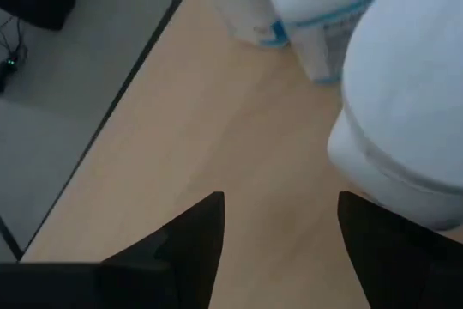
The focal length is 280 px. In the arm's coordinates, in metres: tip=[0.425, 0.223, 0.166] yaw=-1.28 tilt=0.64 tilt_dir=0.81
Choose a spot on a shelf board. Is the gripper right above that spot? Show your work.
Shelf board: pixel (195, 129)
Going straight down, the gripper lands at: (292, 206)
Error right in the picture ~ -0.052 m
Error up in the picture ~ 0.040 m
Picture right, in the arm's axes = (cos(yaw), sin(yaw)) = (cos(-1.28), sin(-1.28)) = (0.287, -0.958)
Picture up, in the arm's axes = (-sin(yaw), cos(yaw)) = (0.958, 0.287)
Move = error right * picture right + error up * picture up = -0.052 * (0.287, -0.958) + 0.040 * (0.958, 0.287) = (0.023, 0.061) m
Goal = tip + move = (0.425, 0.223) + (0.023, 0.061) = (0.448, 0.284) m
Distance to move = sqrt(0.023**2 + 0.061**2) = 0.065 m
Lined up (within 0.02 m)? 0.065 >= 0.02, so no
